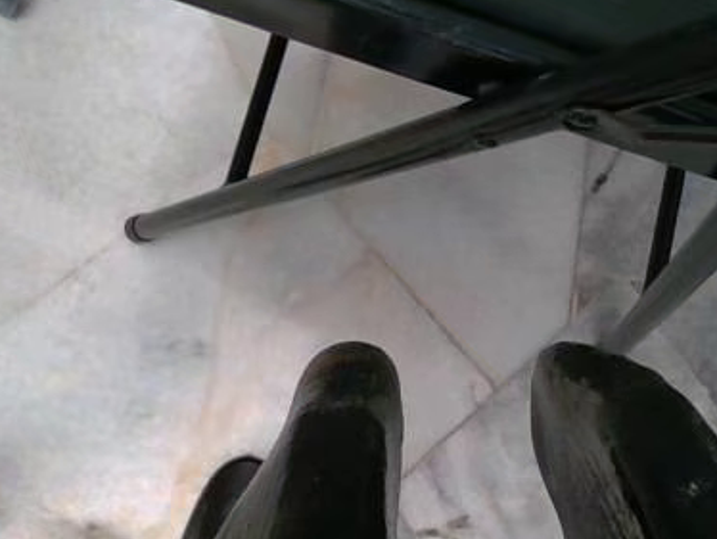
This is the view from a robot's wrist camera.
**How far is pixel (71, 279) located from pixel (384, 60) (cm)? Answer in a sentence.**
I'd say 43.3 centimetres.

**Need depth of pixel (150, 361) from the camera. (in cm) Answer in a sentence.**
It's roughly 65.6 centimetres from the lens.

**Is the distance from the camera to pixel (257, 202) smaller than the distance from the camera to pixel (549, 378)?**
nope

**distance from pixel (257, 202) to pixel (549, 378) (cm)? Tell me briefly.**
roughly 39.5 centimetres

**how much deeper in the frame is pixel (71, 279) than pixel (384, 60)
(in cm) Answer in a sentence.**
It's 33.9 centimetres farther away.

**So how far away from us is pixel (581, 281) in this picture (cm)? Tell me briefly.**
70.0 centimetres or so.

